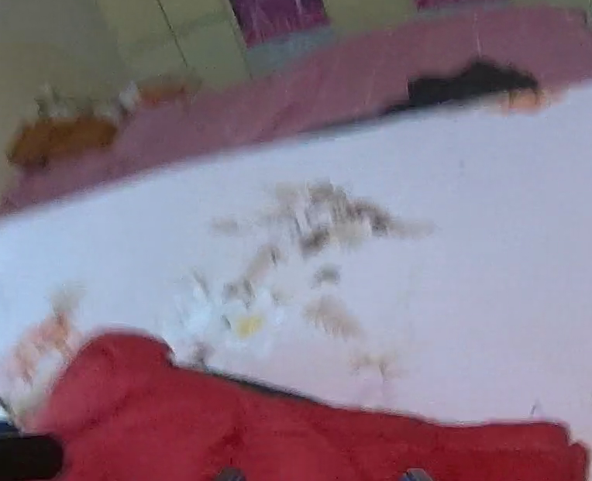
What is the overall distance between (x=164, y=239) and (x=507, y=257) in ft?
0.98

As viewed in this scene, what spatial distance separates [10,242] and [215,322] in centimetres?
41.1

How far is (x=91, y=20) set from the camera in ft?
7.73

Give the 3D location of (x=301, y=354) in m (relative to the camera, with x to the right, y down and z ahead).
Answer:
(0.003, 0.063, 0.318)

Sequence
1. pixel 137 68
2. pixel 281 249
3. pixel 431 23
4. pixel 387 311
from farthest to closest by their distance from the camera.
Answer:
pixel 137 68
pixel 431 23
pixel 281 249
pixel 387 311

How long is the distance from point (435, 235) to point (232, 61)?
2335mm

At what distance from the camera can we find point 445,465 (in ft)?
0.54

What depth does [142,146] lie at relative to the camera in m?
1.81

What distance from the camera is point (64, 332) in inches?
17.07

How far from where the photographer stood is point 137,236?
52.9 cm

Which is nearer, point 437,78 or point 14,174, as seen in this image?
point 437,78

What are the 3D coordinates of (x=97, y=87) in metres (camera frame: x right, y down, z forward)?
(-0.845, -0.680, 2.340)

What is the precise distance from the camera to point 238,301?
389 mm

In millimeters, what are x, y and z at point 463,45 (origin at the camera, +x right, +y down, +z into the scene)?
(459, -565, 1533)

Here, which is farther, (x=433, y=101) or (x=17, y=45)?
(x=17, y=45)

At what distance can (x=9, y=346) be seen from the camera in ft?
1.47

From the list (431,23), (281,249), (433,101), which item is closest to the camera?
(281,249)

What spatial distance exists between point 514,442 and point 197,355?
0.753ft

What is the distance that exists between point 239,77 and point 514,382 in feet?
8.12

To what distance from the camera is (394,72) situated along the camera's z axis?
149.9 centimetres

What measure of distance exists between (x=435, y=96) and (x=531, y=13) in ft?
2.90

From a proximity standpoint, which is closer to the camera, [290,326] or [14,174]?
[290,326]

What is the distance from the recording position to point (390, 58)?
1.61 m
